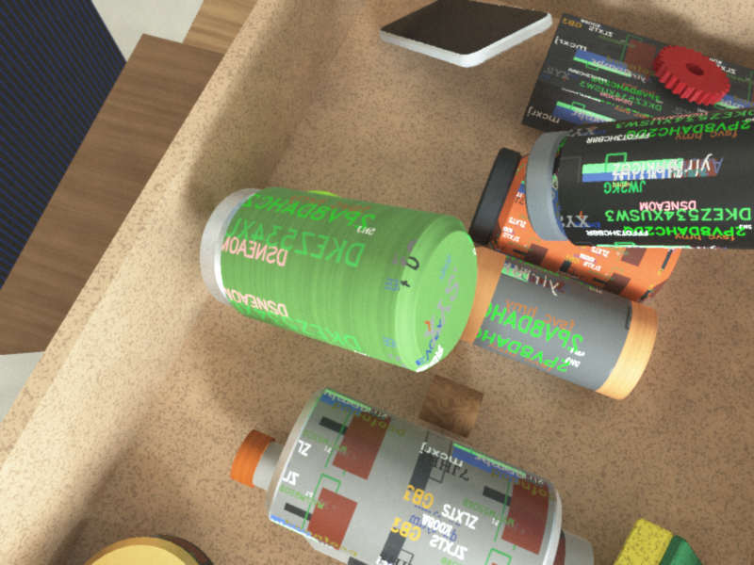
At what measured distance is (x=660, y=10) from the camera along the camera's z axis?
1.510 feet

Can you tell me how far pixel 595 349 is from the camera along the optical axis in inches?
13.76

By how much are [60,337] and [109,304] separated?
0.090 feet

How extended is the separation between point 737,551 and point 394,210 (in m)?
0.30

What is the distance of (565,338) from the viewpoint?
0.35 m

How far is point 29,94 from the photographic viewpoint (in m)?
0.83

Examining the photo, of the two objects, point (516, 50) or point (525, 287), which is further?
point (516, 50)

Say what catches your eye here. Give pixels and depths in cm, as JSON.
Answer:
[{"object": "cylinder", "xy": [451, 406], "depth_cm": 36.5}, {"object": "phone", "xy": [465, 30], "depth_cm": 42.0}]

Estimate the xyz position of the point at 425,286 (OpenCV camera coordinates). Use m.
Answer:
(0.020, 0.002, 0.251)

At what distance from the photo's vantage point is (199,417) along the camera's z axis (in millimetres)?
393

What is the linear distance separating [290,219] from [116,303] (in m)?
0.11

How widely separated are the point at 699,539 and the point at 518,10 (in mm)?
357

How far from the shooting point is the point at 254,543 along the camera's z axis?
36.7cm

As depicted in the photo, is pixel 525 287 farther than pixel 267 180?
No

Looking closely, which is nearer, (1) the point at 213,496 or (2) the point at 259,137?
(1) the point at 213,496

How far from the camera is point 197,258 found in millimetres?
383

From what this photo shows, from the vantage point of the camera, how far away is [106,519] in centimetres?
37.2

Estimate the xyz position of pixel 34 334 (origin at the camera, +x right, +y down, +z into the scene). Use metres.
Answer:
(-0.234, 0.036, 0.416)
